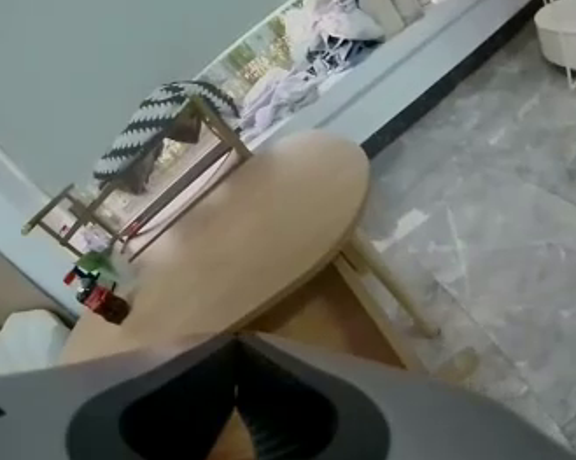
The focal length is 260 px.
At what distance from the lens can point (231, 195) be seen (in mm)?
624

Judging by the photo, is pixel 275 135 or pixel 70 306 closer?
pixel 275 135

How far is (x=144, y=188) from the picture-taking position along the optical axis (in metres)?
0.96

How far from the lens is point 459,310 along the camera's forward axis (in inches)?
23.14

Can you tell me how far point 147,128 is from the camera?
1.915 ft

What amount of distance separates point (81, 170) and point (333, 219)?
126.3cm

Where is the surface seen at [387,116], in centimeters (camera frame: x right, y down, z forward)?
(44.4, -48.1, 107.4)

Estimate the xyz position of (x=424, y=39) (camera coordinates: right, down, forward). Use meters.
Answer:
(0.608, -0.778, 0.918)

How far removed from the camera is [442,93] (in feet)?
3.55

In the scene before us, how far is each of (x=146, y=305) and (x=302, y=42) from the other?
1271 mm

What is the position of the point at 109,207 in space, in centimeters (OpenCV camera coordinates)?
(-110.6, -12.7, 141.0)

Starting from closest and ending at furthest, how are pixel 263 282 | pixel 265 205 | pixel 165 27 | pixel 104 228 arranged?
pixel 263 282, pixel 265 205, pixel 165 27, pixel 104 228

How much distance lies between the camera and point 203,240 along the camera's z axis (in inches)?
21.42

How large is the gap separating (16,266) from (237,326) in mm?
1513

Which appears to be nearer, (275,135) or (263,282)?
(263,282)

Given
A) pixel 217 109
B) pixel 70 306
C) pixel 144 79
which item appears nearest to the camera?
pixel 217 109

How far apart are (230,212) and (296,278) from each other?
0.962ft

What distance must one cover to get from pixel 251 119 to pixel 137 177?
0.55 m

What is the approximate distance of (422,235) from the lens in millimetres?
784

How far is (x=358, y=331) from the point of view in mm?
354

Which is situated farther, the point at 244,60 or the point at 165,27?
the point at 244,60

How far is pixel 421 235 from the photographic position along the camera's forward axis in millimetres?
788

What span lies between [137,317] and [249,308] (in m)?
0.32
